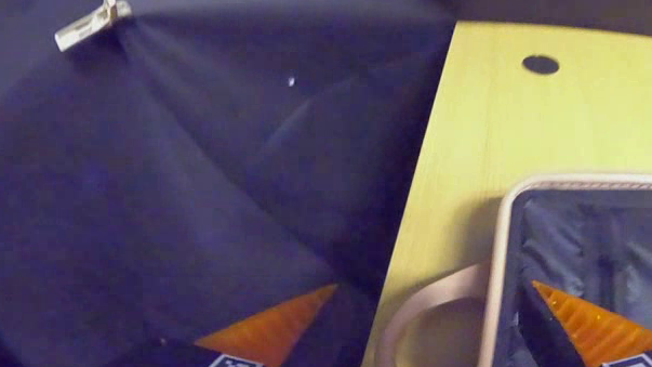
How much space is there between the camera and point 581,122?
0.313 metres

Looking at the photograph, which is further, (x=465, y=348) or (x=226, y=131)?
(x=226, y=131)

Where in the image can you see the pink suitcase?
(502, 227)

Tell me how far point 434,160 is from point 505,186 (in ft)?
0.274

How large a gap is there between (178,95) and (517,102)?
41.8 cm

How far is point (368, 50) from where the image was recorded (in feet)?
1.633

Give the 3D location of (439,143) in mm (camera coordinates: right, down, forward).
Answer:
(124, -49, 363)

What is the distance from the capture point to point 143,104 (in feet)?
1.186

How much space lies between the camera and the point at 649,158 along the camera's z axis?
9.90 inches

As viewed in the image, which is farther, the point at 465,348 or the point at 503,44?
the point at 503,44

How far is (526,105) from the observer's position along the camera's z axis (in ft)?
1.168

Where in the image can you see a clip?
(91,22)

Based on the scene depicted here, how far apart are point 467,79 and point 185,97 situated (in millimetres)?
369

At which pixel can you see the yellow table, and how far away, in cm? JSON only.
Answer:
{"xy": [610, 108], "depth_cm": 30.8}

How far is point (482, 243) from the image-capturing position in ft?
0.899

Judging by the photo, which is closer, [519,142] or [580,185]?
[580,185]

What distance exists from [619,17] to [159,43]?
665mm

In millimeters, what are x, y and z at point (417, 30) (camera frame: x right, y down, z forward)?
(138, -280, 495)

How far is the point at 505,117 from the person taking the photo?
35.5 cm

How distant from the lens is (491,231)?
0.277 metres
